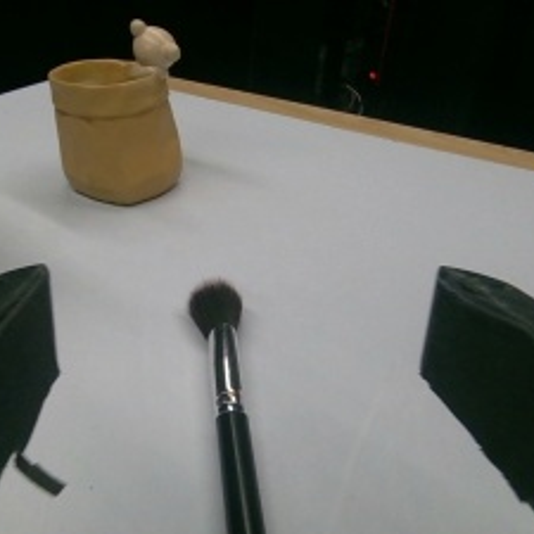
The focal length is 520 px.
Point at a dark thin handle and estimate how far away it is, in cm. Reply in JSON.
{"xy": [243, 506], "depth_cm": 15.7}
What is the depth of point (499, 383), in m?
0.077
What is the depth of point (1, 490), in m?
0.177
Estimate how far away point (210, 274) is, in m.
0.278
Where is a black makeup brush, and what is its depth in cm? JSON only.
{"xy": [214, 302], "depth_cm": 23.0}
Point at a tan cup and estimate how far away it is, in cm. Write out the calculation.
Location: (119, 148)
Opposite edges: (60, 141), (172, 119)
Size in pixels = √((172 - 60)² + (141 - 119)²) = 114 px
Real size ≈ 7.4 cm
Depth = focal length · real size / size in pixels = 520 · 7.4 / 114 = 33.8 cm
